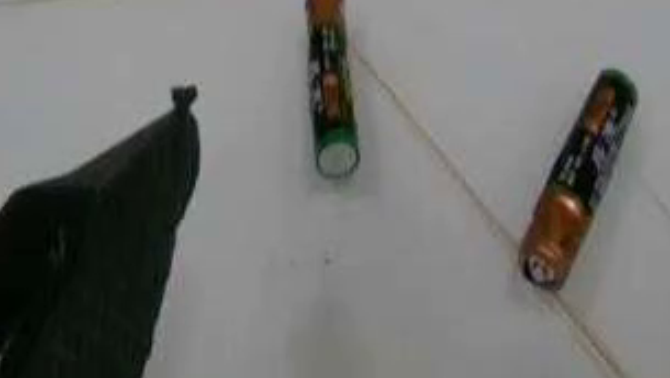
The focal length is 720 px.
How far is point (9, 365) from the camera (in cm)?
6.9
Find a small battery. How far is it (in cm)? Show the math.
Position in the image: (578, 179)
Opposite edges: (552, 167), (605, 189)
Size in pixels = √((605 - 552)² + (189 - 167)²) = 57 px
Physical size ≈ 1.1 cm
Depth = focal length × physical size / size in pixels = 720 × 1.1 / 57 = 13.9 cm
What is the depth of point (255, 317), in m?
0.146
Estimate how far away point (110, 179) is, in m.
0.090
